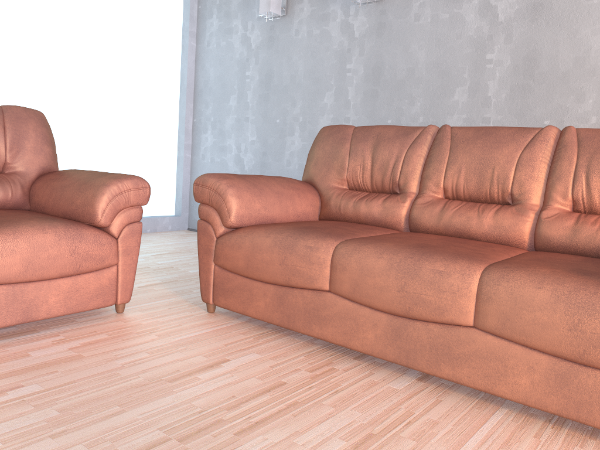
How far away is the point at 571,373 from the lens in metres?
1.48

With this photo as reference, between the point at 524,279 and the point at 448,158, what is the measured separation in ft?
3.21

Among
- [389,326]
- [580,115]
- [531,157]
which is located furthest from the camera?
[580,115]

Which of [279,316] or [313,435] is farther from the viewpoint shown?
[279,316]

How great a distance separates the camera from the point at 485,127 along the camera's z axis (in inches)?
95.7

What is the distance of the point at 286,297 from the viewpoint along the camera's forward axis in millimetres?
2116

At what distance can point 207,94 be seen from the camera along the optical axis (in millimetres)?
4872

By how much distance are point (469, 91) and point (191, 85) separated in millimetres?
2704

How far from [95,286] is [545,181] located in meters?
1.94

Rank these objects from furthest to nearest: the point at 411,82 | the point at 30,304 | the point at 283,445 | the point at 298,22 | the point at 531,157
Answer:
1. the point at 298,22
2. the point at 411,82
3. the point at 531,157
4. the point at 30,304
5. the point at 283,445

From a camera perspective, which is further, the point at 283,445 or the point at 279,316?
the point at 279,316

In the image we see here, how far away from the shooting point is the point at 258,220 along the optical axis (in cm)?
240

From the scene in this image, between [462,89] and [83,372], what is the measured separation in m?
2.80

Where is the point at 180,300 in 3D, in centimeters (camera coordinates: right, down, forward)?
(-60, 38, 262)

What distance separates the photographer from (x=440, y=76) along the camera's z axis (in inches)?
137

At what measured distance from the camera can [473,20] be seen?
10.9 ft

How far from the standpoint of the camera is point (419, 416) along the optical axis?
1554 millimetres

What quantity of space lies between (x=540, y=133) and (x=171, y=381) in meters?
1.80

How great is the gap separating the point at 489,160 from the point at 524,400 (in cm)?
110

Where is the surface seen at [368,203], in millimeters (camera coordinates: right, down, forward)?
(336, -104, 2538)

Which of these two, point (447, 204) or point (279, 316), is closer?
point (279, 316)

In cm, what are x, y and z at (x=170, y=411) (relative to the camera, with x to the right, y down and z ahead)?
(-37, 53, 149)

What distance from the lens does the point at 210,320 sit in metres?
2.34
